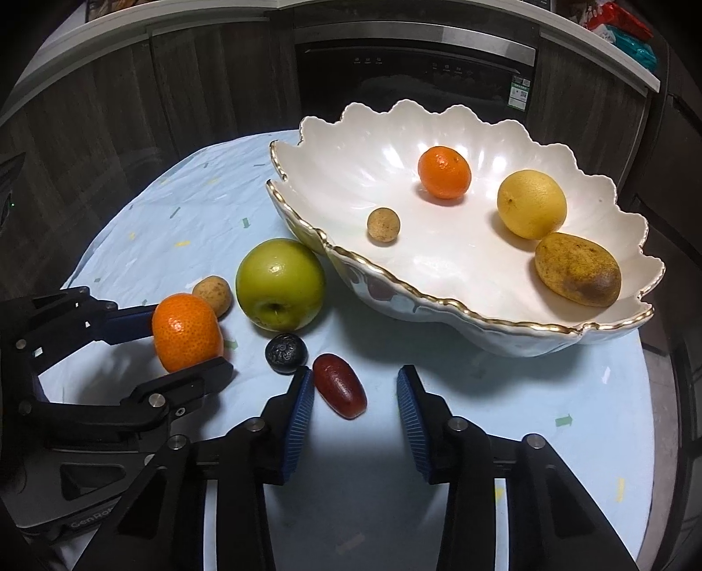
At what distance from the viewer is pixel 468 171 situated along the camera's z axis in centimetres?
18.8

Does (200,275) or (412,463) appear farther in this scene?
(200,275)

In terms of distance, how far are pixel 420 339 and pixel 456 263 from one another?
6.0 cm

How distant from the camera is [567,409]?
106 millimetres

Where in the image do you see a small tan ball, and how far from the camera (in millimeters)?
(384,225), 165 millimeters

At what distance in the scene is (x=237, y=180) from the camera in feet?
0.849

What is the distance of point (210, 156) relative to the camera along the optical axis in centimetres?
31.3

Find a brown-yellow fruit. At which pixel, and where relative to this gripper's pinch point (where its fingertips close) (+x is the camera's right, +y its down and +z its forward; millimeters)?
(578,274), offset (119, -51, -21)

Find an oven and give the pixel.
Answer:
(417, 70)

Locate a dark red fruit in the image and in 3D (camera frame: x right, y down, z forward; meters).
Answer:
(338, 390), at (-0.007, 0.039, 0.114)

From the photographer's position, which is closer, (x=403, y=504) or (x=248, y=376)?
(x=403, y=504)

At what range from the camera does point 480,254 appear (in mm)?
171

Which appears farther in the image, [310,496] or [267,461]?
[310,496]

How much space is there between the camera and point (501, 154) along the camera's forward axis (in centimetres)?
22.7

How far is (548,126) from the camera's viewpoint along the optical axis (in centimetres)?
41.5

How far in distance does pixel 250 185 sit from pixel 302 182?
0.403 feet

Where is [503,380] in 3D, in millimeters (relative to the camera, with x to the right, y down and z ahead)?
(78, 41, 123)

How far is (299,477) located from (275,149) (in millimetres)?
180

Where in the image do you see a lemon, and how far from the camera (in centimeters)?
(531, 204), 14.6 centimeters

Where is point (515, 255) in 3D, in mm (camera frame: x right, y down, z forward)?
(116, -33, 170)

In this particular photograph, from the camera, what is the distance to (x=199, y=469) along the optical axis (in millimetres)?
63

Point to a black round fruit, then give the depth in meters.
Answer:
[285, 353], 0.129 meters

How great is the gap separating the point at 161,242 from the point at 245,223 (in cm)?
8.9
